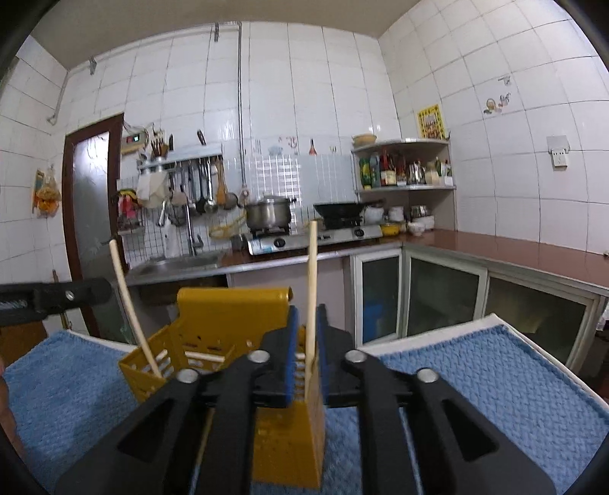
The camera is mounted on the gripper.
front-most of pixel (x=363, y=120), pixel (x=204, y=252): pixel (x=204, y=252)
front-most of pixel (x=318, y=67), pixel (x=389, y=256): pixel (x=389, y=256)
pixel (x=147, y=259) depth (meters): 1.36
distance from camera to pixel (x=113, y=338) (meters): 1.36
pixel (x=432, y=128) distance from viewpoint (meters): 1.40
